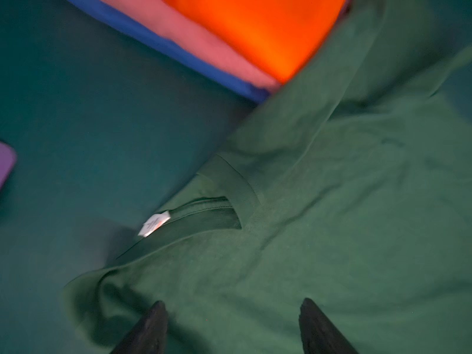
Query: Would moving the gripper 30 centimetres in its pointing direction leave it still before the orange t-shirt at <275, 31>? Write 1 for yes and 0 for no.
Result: 0
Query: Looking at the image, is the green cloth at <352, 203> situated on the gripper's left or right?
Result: Right, as far as I can tell.
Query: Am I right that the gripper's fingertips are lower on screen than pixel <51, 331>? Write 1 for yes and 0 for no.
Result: 0.
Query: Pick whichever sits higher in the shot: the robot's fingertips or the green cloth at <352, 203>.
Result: The green cloth at <352, 203> is higher in the shot.
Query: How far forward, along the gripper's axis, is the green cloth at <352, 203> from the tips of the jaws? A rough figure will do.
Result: 13 centimetres in the pointing direction.
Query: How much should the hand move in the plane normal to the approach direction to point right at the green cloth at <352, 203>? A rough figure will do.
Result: To center the green cloth at <352, 203> on the tool axis, the gripper moves 14 centimetres to the right and 3 centimetres down.
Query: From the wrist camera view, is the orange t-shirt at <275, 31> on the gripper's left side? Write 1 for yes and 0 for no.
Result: 0
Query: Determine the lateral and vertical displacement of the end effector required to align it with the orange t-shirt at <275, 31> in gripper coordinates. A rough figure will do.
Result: The gripper should go 4 centimetres to the right and 12 centimetres up.
